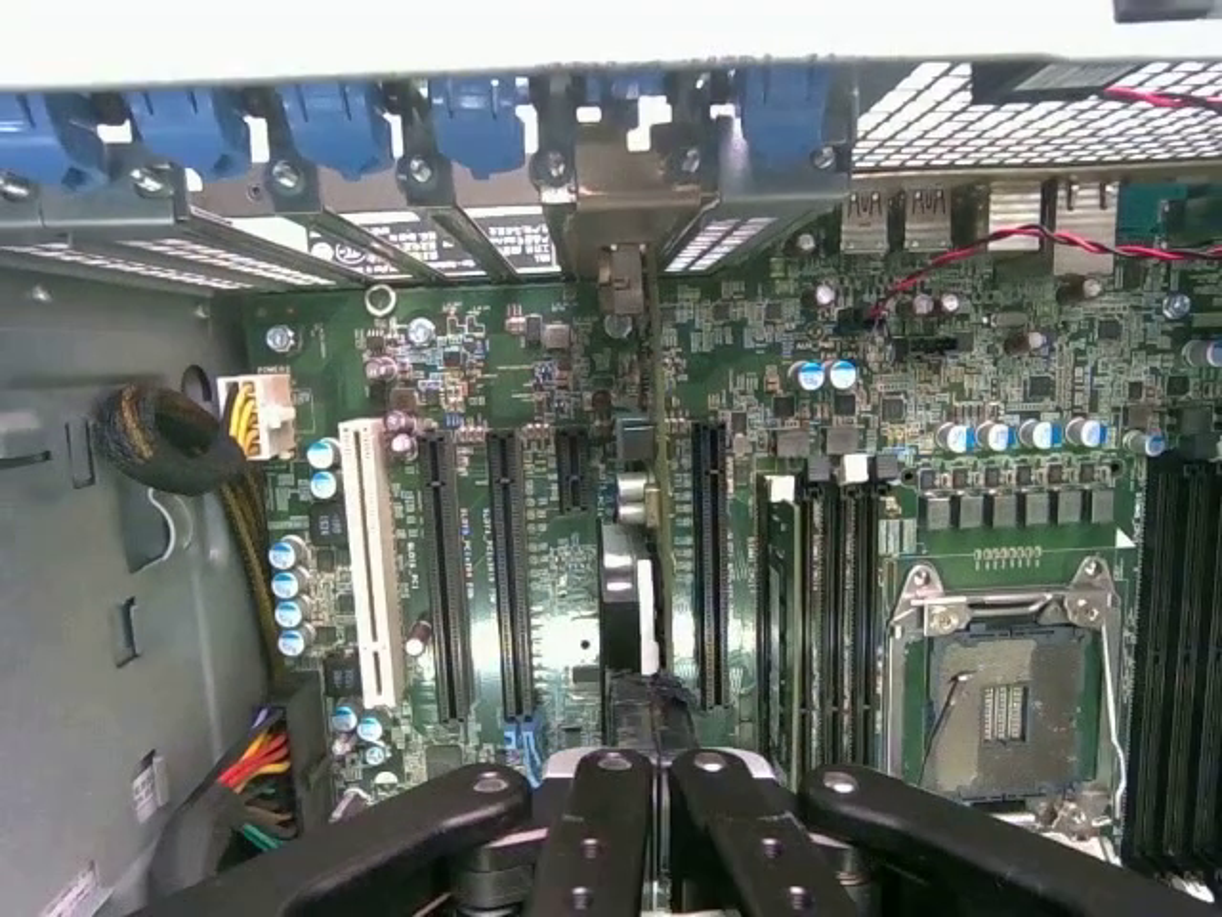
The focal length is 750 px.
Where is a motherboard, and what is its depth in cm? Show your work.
Location: (867, 511)
Edges: (270, 508), (1140, 538)
Apparent span = √((1140 − 270)² + (538 − 508)²) = 871 px
Actual span ≈ 27.4 cm
Depth = focal length × actual span ÷ apparent span = 750 × 27.4 ÷ 871 = 23.6 cm
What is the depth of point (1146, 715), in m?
0.246
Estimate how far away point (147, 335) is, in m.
0.185
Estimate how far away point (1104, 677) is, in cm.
24.3
